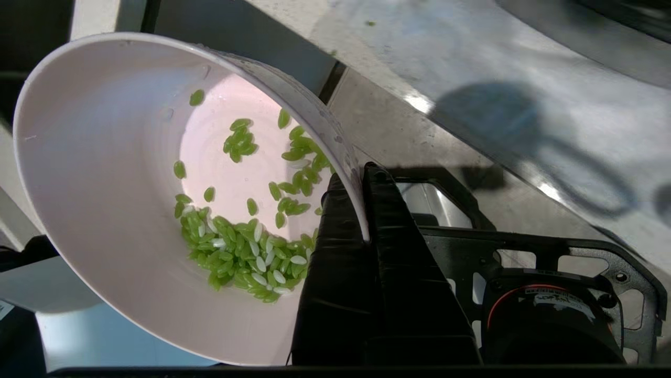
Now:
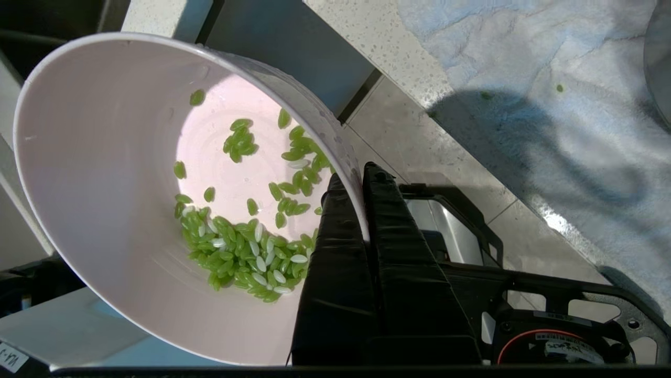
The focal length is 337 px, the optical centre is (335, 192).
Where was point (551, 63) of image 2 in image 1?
out of view
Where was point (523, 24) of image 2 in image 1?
out of view
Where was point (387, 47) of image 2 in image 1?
out of view
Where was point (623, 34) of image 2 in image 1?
out of view
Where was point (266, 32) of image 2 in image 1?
[212, 25]
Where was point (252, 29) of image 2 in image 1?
[197, 22]
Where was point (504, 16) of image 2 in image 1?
out of view
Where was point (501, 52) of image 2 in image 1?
out of view
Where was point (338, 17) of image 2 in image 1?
out of view
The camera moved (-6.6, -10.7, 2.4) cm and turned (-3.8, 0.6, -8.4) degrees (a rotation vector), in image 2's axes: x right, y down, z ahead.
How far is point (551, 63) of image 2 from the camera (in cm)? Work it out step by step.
In image 1: out of view, so can't triangulate
Depth by eye ≈ 25.7 cm
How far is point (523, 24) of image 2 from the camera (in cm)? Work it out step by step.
In image 1: out of view, so can't triangulate
Depth by eye ≈ 26.1 cm
